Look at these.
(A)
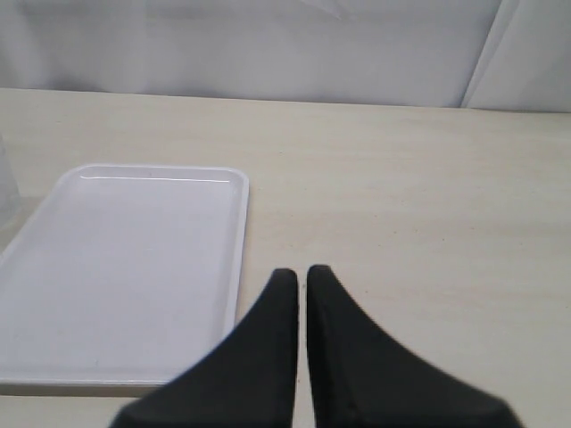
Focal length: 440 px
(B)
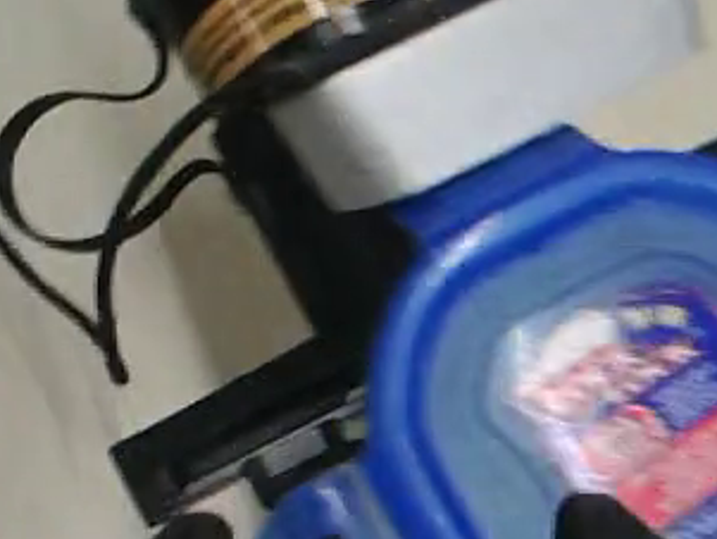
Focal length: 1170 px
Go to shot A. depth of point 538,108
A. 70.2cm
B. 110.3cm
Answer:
A
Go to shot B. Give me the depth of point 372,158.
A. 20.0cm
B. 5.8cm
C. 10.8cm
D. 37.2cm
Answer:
A
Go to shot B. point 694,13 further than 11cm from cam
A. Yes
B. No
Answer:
A
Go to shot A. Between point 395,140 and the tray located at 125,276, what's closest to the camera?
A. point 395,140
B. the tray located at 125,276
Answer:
B
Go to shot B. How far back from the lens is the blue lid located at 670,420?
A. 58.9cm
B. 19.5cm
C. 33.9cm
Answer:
B
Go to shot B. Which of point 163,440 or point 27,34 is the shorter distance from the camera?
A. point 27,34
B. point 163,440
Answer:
B
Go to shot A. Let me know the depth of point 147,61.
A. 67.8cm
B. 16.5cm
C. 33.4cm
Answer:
A
